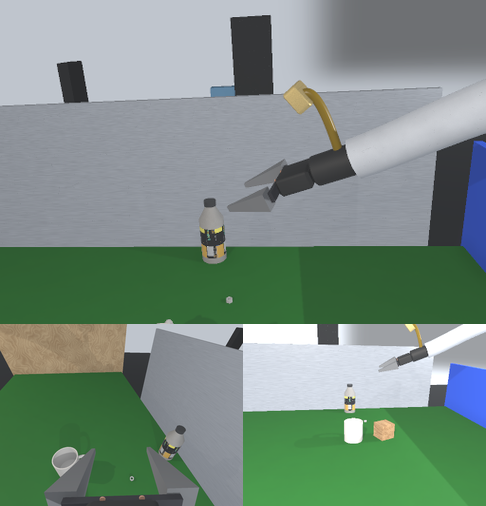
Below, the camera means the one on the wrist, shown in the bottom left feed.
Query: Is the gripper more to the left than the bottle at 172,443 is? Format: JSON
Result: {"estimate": true}
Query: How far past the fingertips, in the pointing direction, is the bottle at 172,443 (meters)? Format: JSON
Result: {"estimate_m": 0.196}
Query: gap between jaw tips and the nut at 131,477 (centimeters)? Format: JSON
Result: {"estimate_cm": 28.1}
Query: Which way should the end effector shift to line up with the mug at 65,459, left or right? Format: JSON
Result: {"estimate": "left"}
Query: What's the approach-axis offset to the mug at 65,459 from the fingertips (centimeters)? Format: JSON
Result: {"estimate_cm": 20.0}
